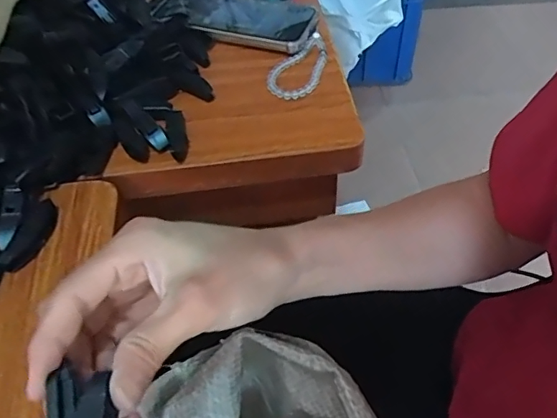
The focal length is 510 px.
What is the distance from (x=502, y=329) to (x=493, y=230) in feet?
0.246

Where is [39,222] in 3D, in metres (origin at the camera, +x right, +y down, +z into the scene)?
(-0.161, 0.008, 0.374)

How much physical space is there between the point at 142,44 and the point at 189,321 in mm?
323

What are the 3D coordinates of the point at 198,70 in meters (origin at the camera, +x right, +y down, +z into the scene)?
(-0.075, -0.133, 0.491)

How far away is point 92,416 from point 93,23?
0.395 metres

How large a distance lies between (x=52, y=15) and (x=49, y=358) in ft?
1.225

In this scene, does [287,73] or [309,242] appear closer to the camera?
[309,242]

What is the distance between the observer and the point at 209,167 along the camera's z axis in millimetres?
427

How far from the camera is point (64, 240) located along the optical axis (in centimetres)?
37.9

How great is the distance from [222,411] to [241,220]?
0.690ft

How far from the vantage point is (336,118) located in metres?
0.452

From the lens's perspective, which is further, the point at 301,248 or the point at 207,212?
the point at 207,212

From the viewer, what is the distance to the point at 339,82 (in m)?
0.492

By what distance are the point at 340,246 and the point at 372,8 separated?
0.787 metres

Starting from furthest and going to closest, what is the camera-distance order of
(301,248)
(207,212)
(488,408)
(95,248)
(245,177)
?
(207,212) > (245,177) > (95,248) > (488,408) > (301,248)

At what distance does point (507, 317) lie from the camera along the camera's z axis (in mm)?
366

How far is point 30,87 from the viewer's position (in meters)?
0.406

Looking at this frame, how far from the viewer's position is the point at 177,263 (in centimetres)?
24.7

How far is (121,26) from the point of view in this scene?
49.9 cm

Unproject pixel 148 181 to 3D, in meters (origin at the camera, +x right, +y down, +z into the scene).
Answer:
(-0.104, -0.024, 0.430)

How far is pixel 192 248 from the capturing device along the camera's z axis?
0.250 metres

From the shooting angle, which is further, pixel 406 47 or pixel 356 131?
pixel 406 47

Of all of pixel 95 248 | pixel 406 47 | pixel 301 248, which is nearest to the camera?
pixel 301 248
